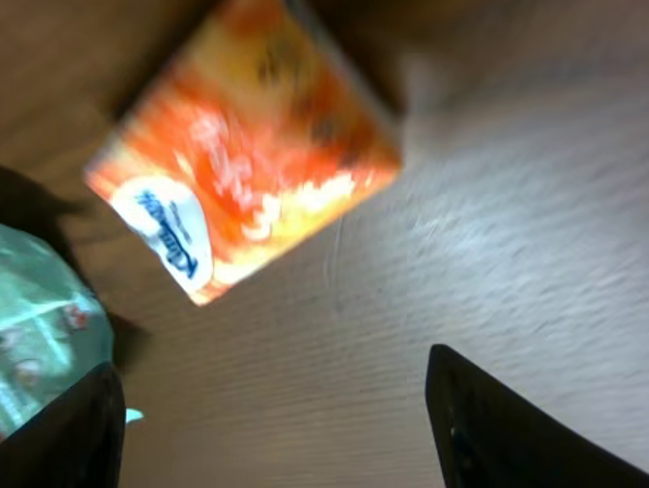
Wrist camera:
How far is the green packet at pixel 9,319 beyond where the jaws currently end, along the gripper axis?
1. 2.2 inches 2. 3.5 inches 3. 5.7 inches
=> 1.
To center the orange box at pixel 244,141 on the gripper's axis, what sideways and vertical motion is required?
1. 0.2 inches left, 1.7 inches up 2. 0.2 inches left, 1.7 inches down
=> 1.
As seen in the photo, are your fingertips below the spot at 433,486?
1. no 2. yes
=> 1.
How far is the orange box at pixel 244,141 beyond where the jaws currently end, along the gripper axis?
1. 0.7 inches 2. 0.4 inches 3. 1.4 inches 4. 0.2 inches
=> 3.
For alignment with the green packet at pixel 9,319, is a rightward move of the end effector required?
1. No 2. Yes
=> 1.
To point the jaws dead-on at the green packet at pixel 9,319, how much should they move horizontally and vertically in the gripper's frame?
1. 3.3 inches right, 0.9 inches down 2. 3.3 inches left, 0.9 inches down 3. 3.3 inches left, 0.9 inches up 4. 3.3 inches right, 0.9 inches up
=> 2.
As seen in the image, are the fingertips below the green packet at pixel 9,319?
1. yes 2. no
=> 1.
